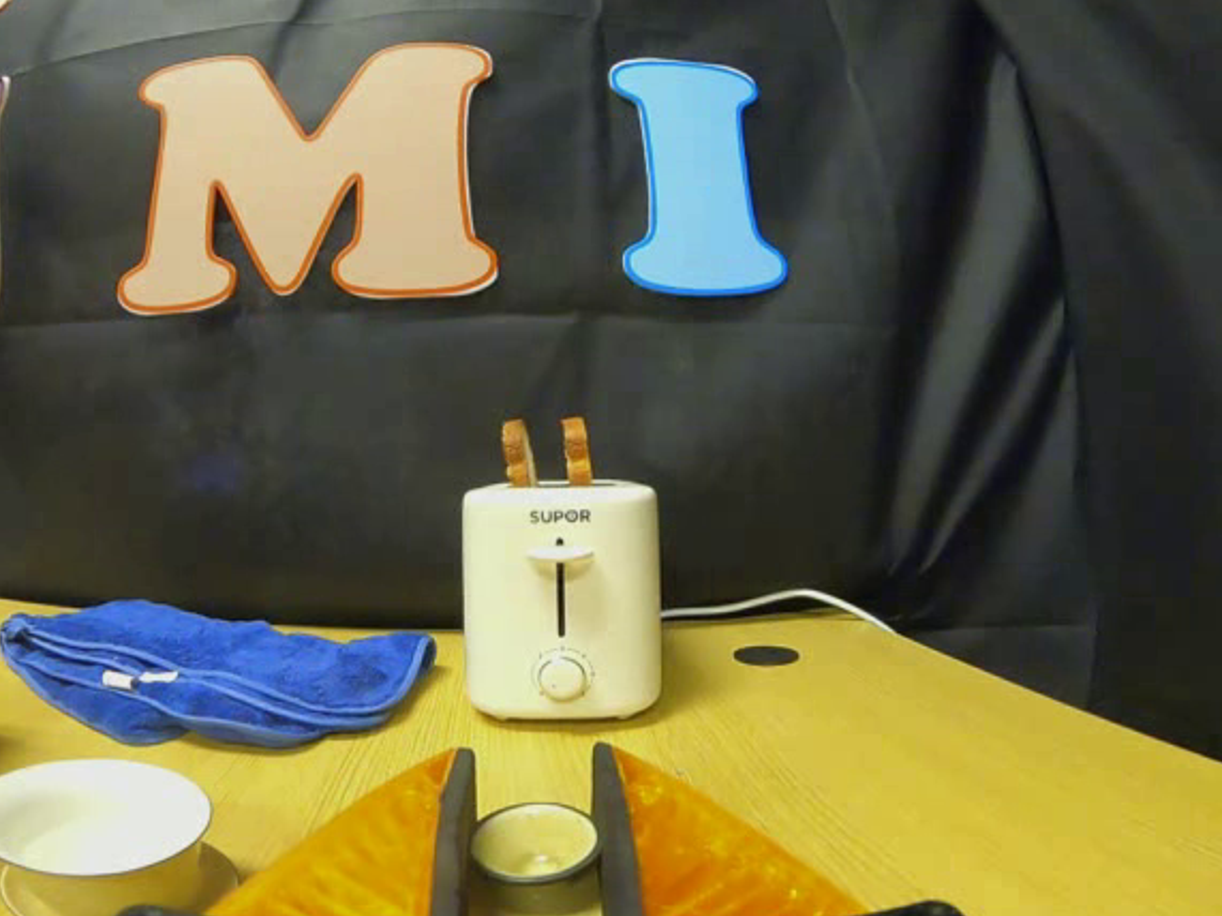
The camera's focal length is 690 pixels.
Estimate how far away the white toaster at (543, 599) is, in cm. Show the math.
Actual size ~ 13.1 cm
Endpoints: (463, 599), (658, 599)
Size in the image = 658 - 463 = 195 px
Depth = focal length * actual size / size in the image = 690 * 13.1 / 195 = 46.4 cm
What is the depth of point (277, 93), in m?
0.607
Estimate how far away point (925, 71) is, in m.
0.640
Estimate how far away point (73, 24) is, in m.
0.561
